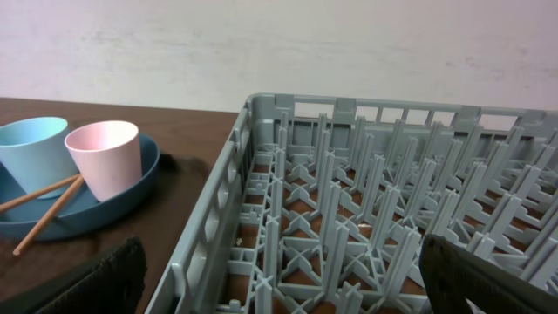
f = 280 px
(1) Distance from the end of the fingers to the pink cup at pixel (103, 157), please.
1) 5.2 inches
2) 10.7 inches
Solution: 2
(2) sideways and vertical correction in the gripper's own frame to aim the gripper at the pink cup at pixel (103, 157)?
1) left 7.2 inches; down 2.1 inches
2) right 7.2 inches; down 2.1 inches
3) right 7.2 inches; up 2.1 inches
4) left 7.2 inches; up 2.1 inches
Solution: 1
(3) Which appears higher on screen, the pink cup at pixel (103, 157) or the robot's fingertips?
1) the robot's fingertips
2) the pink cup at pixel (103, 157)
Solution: 2
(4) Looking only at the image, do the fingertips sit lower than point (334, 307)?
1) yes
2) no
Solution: 2
